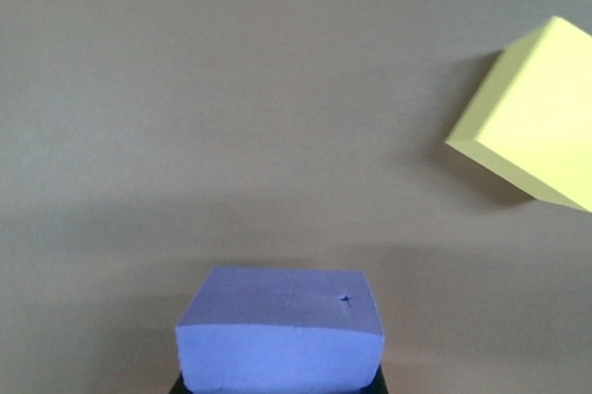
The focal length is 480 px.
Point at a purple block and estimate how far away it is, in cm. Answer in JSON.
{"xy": [258, 330], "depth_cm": 13.5}
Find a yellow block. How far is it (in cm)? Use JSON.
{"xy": [565, 110], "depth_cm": 20.0}
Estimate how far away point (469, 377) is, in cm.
28.0
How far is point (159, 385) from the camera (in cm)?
29.4
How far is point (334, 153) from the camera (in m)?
0.271
